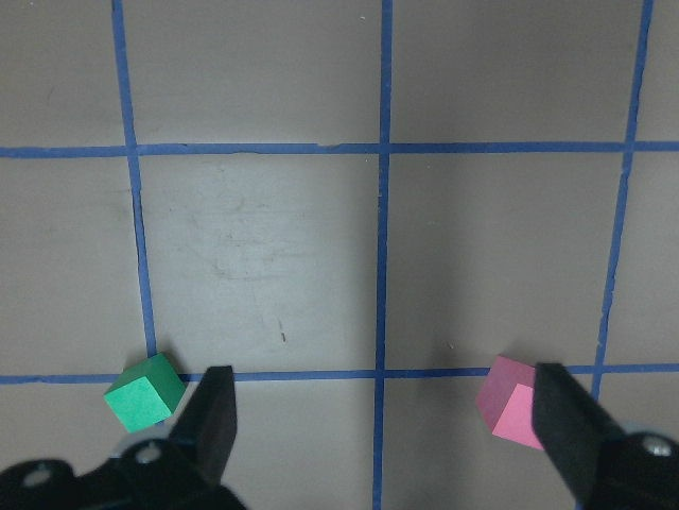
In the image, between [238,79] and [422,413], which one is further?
[422,413]

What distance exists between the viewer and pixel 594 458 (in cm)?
10.8

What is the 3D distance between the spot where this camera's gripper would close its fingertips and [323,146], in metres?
0.345

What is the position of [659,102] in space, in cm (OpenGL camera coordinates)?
(29.8, 14.5, -47.4)

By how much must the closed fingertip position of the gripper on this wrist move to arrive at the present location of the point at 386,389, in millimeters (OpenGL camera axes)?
(30, -109, -381)

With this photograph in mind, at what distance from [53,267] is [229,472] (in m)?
0.290

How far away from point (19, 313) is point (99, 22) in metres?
0.297

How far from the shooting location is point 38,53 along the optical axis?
17.42 inches

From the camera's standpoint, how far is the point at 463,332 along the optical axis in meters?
0.526

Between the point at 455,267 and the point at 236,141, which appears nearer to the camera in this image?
the point at 236,141

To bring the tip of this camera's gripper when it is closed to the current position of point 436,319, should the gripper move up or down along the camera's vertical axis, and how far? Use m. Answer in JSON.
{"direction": "down", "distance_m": 0.030}

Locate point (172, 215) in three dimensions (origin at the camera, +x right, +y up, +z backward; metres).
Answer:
(-0.172, 0.037, -0.484)

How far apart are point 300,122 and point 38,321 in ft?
1.101

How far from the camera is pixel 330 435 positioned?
0.552 m

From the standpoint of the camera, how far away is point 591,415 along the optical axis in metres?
0.112

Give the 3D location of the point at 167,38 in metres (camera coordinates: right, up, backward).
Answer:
(-0.162, 0.192, -0.444)

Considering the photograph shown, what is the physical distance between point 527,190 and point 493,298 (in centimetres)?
11.5

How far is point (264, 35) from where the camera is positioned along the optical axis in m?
0.446

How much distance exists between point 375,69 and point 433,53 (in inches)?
2.18

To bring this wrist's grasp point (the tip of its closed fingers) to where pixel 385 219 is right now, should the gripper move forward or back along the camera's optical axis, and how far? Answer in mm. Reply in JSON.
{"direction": "forward", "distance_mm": 334}

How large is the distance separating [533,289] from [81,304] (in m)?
0.464

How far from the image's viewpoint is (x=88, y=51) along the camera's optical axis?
444mm

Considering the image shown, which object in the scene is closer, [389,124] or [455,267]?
[389,124]

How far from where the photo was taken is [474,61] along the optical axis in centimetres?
45.8

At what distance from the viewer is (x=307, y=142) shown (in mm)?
472
